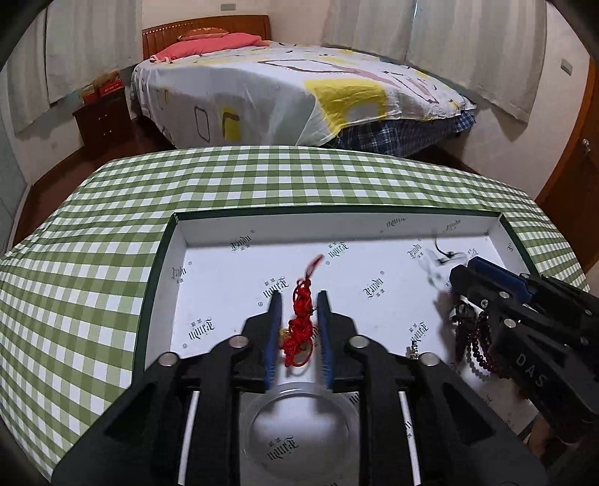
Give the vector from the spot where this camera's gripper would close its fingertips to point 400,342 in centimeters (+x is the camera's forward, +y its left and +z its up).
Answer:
(0.4, -6.8, -3.4)

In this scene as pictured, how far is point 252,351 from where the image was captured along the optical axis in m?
0.078

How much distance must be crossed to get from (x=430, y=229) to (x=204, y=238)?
19.7cm

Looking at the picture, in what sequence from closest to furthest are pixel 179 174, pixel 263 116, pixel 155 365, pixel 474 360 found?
pixel 155 365
pixel 474 360
pixel 179 174
pixel 263 116

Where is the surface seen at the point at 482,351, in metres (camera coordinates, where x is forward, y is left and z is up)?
(0.117, -0.136, -0.082)

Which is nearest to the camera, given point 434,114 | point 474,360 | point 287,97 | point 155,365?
point 155,365

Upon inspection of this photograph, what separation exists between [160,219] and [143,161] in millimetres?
172

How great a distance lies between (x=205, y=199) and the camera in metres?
0.237

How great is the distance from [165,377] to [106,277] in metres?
0.155

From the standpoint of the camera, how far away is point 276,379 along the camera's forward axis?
0.117 meters

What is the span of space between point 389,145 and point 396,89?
14.7cm

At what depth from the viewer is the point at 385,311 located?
15.0cm

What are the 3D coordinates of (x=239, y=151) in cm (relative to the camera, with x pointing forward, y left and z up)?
(30.8, 8.7, 12.9)

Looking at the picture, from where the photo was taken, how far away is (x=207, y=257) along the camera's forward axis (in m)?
0.169

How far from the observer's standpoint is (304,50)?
3.165 ft

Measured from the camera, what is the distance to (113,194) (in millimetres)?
242

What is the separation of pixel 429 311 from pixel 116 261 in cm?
26.5

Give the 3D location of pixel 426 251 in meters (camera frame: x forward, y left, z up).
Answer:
(0.186, -0.114, -0.009)

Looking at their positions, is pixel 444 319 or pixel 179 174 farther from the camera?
pixel 179 174

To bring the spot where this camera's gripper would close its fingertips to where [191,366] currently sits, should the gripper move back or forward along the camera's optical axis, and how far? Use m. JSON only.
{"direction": "back", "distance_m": 0.063}

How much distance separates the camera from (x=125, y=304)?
0.136 m

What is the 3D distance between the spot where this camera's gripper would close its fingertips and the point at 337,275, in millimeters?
46

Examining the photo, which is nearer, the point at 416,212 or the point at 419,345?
the point at 419,345

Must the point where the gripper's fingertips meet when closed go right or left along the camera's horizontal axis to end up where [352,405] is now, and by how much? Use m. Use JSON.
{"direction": "right", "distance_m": 0.030}

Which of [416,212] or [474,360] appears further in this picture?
[416,212]

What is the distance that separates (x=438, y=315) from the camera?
14.7 centimetres

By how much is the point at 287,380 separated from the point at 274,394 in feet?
0.040
